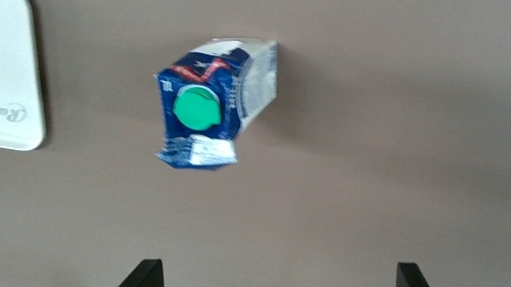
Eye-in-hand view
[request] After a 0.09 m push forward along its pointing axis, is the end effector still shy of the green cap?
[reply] yes
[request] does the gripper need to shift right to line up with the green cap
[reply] no
